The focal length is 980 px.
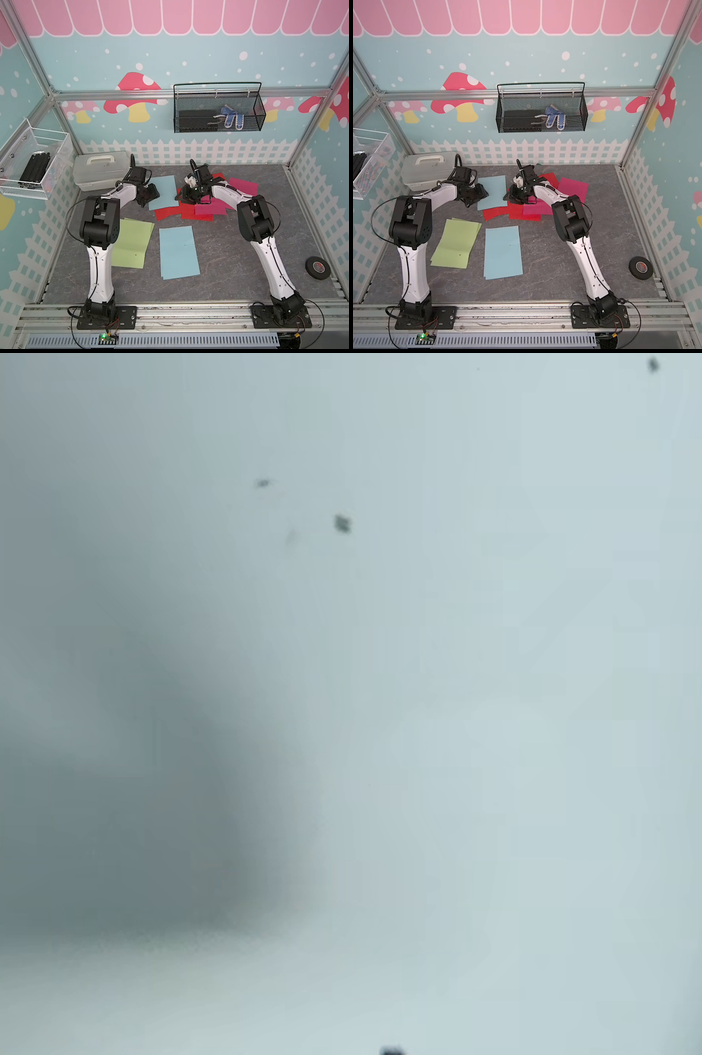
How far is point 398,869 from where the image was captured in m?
0.131

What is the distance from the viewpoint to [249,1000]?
120 mm

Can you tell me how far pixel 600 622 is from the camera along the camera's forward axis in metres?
0.148

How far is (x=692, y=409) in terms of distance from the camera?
15.4cm

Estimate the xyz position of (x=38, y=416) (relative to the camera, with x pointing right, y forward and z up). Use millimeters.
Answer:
(-31, 92, 27)

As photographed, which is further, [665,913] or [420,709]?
[665,913]

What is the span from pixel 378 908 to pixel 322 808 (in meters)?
0.016

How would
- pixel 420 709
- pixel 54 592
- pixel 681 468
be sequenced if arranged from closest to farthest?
pixel 54 592 → pixel 420 709 → pixel 681 468

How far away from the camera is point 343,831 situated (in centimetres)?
12.5

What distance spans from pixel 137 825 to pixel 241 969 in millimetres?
22

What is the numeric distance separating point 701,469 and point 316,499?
0.069 metres

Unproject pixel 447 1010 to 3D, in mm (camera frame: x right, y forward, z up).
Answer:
(11, 140, -37)

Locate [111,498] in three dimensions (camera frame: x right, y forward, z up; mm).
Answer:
(-25, 99, 20)

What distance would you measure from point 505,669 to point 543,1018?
47mm

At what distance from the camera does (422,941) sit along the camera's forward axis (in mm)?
135

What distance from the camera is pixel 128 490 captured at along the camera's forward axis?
3.93 inches

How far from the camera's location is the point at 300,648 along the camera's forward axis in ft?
0.382

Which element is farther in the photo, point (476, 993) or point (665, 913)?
point (665, 913)

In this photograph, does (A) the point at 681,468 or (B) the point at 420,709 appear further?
(A) the point at 681,468

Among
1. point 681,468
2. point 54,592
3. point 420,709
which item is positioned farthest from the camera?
point 681,468

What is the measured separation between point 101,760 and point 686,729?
95 mm

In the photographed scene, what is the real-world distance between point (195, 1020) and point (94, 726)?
1.39 inches

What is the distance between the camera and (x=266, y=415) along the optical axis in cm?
10.9
